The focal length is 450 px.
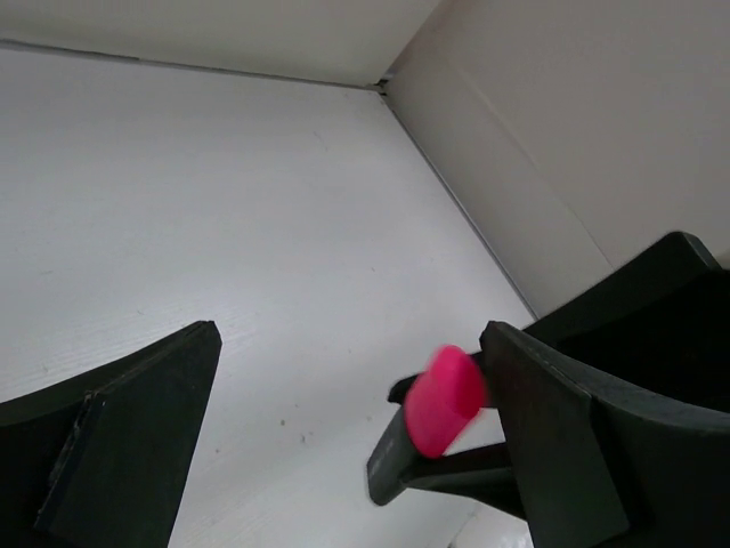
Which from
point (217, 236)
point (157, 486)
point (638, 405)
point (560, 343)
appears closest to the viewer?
point (638, 405)

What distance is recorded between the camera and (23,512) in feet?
0.223

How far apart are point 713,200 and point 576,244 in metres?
0.216

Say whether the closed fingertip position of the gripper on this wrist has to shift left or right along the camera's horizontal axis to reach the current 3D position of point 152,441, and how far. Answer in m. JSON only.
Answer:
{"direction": "left", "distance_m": 0.045}

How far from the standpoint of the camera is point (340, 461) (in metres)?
0.460

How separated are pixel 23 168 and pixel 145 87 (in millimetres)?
204

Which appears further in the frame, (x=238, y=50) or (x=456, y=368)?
(x=238, y=50)

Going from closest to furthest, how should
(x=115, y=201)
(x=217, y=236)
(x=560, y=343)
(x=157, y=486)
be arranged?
(x=157, y=486) < (x=560, y=343) < (x=115, y=201) < (x=217, y=236)

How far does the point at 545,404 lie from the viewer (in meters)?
0.100

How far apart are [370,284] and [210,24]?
421mm

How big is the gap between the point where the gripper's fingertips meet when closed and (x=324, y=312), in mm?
404

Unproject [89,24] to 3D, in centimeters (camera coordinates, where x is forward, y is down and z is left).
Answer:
(52.7, -30.5, 33.2)

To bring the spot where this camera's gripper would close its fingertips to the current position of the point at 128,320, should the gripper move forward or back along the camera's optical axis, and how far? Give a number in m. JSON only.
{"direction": "forward", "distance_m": 0.257}

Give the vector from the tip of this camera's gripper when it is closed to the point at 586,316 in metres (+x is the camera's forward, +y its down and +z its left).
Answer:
(0.011, -0.003, -0.085)

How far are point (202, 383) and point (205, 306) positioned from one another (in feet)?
1.129

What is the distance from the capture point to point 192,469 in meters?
0.375

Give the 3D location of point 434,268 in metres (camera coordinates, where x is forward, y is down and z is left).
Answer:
(0.734, -0.019, -0.108)

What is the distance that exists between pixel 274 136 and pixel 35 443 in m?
0.650

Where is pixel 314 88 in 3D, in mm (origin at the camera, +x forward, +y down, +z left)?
(804, -347, 98)

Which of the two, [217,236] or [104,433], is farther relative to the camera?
[217,236]

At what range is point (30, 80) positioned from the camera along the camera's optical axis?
1.547ft

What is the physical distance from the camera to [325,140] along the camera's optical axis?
0.738 m

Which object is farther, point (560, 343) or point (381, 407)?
point (381, 407)

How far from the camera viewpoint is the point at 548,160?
832mm

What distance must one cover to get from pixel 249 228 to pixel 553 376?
49.4cm

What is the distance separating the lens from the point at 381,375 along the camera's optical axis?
0.553 m

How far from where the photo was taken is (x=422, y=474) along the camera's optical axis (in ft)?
0.502
